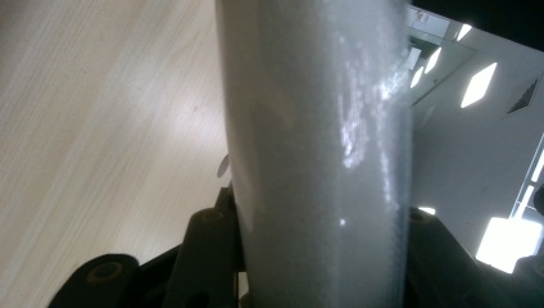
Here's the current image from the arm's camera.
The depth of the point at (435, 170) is 2.49 meters.
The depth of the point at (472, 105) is 2.38 meters.
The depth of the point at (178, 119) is 0.31 meters.
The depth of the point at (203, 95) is 0.34 meters.
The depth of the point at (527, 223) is 1.66 meters.
